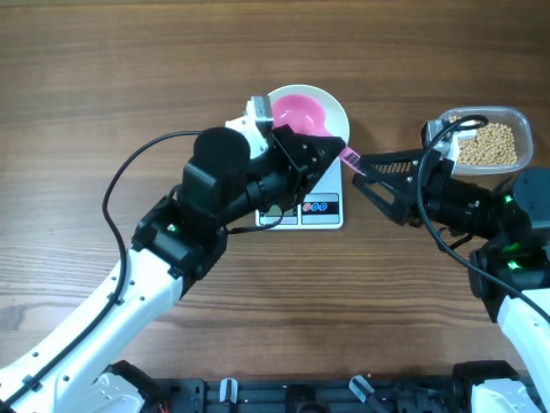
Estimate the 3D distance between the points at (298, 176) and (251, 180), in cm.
5.2
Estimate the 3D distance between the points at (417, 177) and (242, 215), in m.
0.203
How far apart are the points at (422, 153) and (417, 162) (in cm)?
1.1
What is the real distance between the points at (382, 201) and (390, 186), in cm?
8.2
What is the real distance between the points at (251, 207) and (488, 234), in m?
0.279
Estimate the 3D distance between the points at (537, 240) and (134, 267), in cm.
41.7
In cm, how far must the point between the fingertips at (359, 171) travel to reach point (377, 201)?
5.3
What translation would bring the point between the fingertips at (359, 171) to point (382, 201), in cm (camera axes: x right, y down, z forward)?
3.4, 3.7, 2.6
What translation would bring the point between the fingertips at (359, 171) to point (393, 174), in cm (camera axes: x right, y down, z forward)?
5.0, 0.2, 3.4
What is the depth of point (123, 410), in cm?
63.0
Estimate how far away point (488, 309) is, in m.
0.601
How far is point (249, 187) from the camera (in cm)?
57.8
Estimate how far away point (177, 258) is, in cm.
51.5
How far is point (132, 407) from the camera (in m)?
0.648
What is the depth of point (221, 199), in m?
0.535
